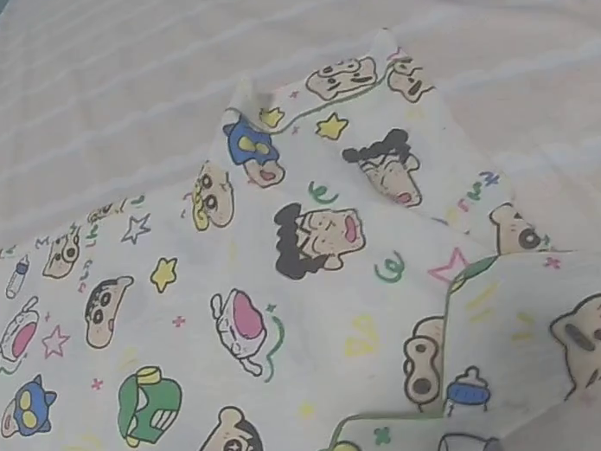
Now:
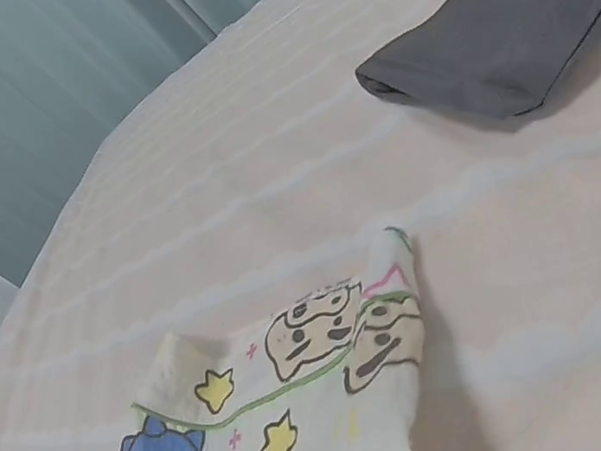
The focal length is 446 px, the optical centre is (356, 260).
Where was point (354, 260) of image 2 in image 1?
[361, 48]
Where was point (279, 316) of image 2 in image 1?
[313, 73]
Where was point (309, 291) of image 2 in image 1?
[331, 63]
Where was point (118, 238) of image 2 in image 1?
[96, 60]
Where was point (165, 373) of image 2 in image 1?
[247, 95]
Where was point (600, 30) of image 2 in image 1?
out of view
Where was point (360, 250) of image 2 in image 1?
[364, 44]
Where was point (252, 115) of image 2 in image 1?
out of view
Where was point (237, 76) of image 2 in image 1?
out of view
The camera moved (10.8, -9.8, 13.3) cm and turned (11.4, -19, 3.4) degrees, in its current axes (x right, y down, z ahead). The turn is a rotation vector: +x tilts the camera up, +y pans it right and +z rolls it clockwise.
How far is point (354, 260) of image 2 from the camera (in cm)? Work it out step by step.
In image 1: (361, 48)
Lens distortion: too large to triangulate
Depth by eye ~ 19.5 cm
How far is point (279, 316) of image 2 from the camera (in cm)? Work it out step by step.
In image 1: (313, 73)
Lens distortion: too large to triangulate
Depth by eye ~ 19.8 cm
